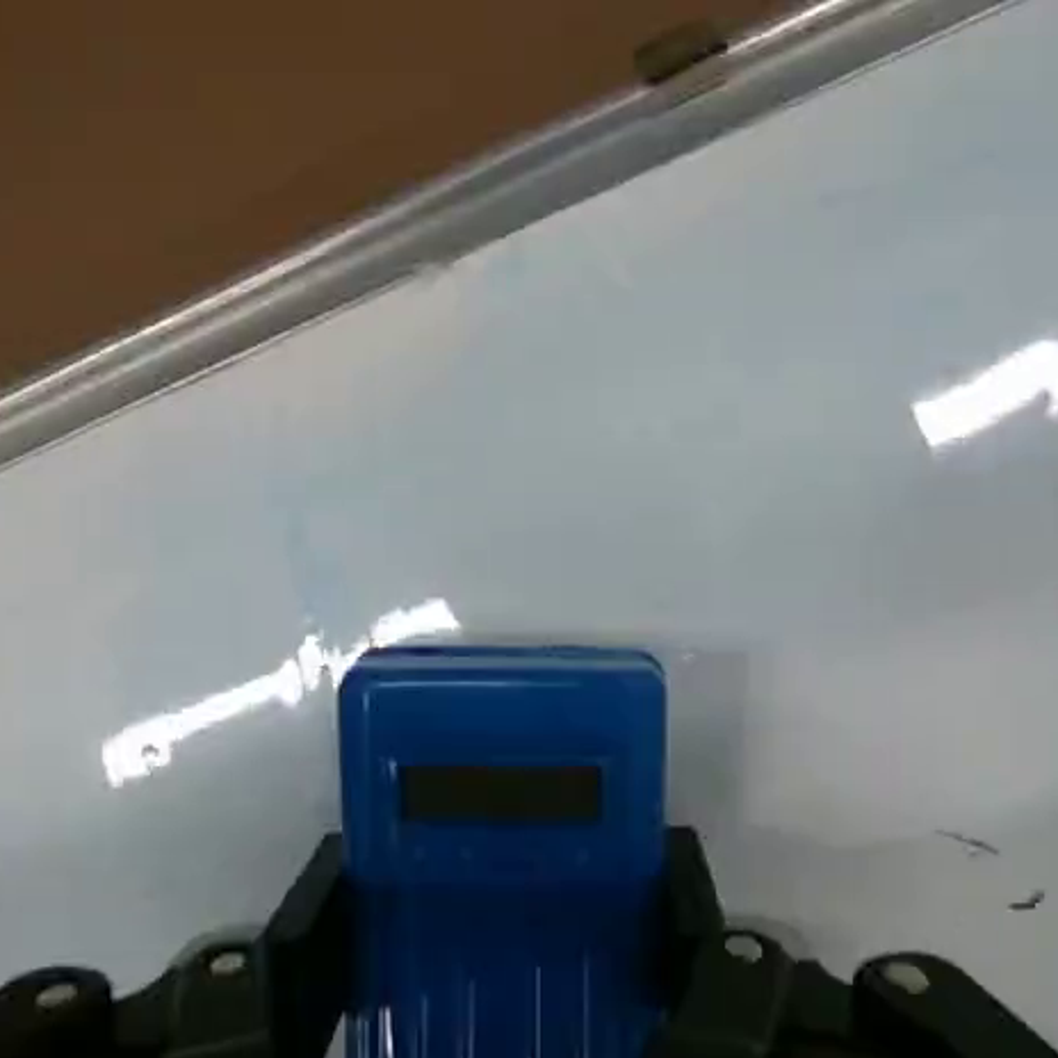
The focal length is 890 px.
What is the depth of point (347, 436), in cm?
18.3
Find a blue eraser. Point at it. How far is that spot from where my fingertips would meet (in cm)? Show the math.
Where the fingertips would meet: at (515, 860), depth ≈ 15.6 cm
Blue eraser: at (502, 790), depth ≈ 13.1 cm
Forward = object depth − fingertip depth = 13.1 − 15.6 = -2.5 cm
Right of the fingertips ≈ -0.1 cm
Down from the fingertips ≈ -1.9 cm
Total distance = √(forward² + right² + down²) = √((-2.5)² + (-0.1)² + (-1.9)²) = 3.1 cm
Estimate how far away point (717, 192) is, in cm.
16.6
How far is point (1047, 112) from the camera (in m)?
0.15
